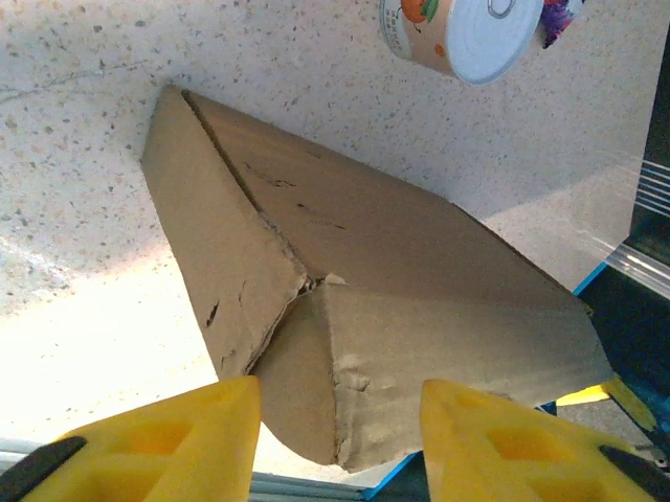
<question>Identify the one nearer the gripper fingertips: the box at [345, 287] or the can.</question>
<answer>The box sits closer.</answer>
